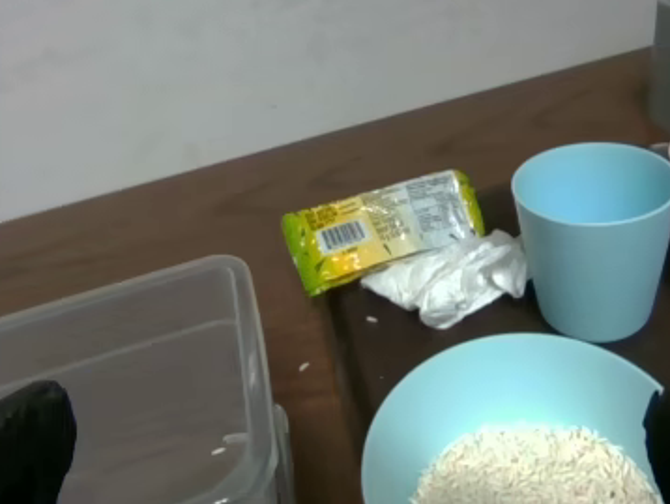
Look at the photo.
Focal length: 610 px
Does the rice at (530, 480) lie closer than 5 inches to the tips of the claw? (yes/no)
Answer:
no
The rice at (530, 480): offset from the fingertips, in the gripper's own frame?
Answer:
It's 6.6 centimetres right, 13.3 centimetres down and 9.7 centimetres forward in the gripper's frame.
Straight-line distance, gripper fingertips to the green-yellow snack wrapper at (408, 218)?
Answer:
The gap is 30.0 centimetres.
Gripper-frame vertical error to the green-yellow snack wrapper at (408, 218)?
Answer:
It's 11.0 centimetres down.
